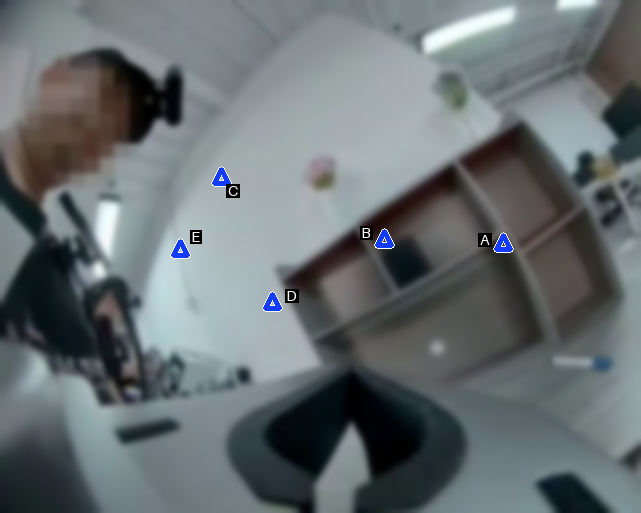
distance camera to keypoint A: 0.344m
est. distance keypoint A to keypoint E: 1.878m
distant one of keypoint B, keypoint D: keypoint D
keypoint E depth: 1.425m
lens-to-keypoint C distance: 1.142m
